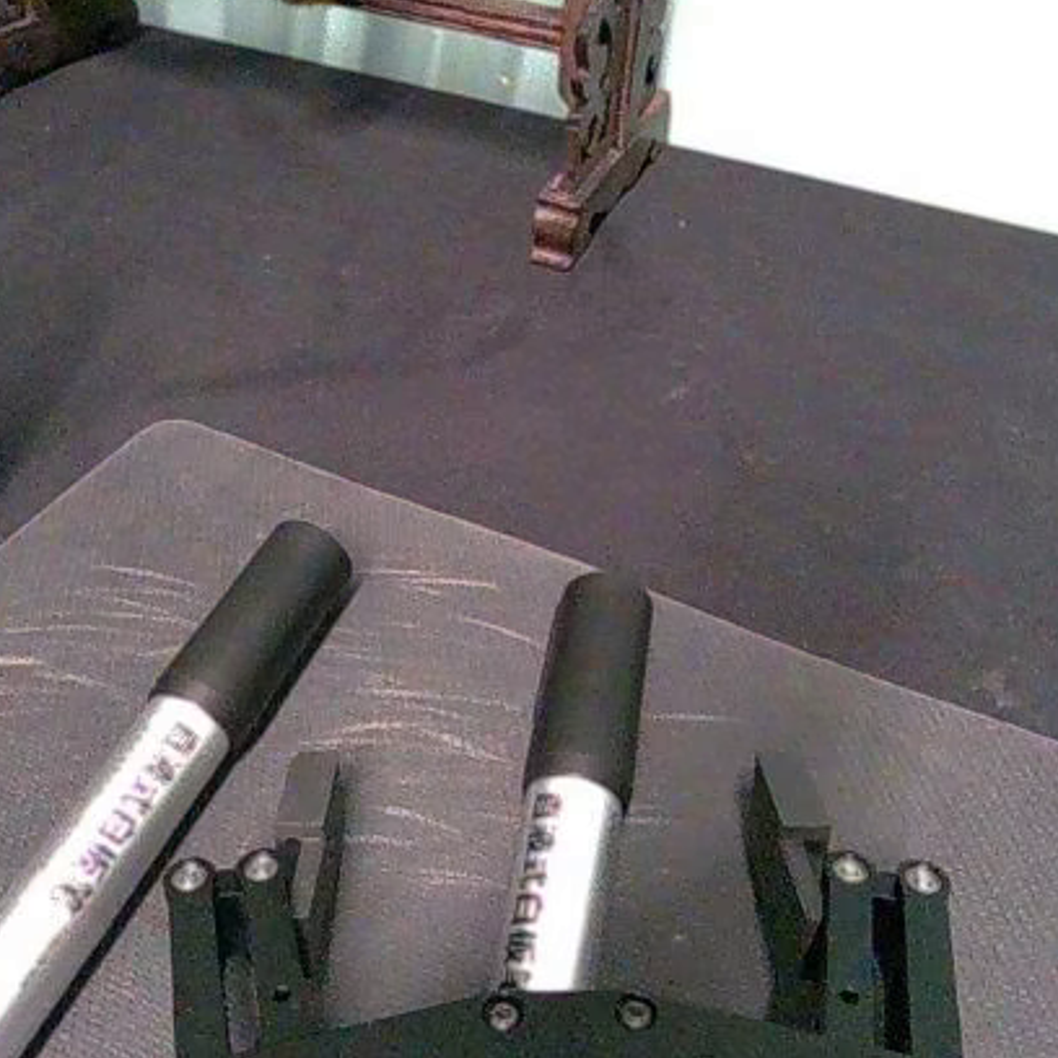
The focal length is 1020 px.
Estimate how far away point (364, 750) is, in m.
0.193
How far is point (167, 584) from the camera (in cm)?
22.2
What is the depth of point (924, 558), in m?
0.233
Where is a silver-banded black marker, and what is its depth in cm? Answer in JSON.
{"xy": [213, 696], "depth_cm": 18.3}
